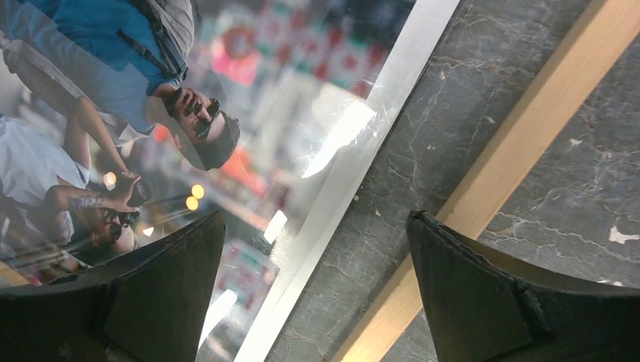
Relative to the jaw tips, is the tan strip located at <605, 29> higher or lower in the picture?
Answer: higher
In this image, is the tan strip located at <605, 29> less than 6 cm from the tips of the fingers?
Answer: no
